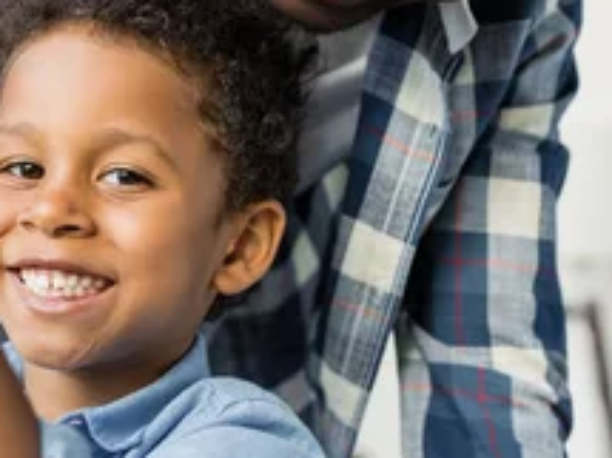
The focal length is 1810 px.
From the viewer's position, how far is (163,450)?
0.96m

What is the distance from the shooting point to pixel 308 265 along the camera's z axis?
4.46 ft

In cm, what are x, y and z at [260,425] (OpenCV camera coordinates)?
(-3, 11, 100)

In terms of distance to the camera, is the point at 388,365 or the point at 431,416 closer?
the point at 431,416

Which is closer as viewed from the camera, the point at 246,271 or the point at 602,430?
the point at 246,271

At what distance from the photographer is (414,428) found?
1.36 m

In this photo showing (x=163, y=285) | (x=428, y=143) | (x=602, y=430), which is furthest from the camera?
(x=602, y=430)

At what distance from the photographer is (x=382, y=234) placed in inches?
51.5

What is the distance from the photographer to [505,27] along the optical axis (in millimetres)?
1330

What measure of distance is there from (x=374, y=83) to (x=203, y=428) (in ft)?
1.33

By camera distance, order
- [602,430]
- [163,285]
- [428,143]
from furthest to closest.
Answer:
[602,430] → [428,143] → [163,285]

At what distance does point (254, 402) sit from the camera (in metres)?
1.01

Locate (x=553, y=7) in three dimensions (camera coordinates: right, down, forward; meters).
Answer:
(0.18, -0.16, 1.37)

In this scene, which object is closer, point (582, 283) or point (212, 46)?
point (212, 46)

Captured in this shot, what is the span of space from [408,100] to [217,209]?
0.66 ft

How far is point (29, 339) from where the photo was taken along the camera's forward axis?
3.44 feet

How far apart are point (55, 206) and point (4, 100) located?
0.13 metres

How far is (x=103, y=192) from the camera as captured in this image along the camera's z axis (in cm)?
108

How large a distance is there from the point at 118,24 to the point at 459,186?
0.34 meters

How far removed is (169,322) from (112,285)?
0.05m

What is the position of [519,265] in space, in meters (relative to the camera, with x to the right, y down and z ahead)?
(0.15, 0.03, 1.35)

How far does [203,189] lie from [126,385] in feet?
0.44

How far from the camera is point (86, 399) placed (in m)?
1.11
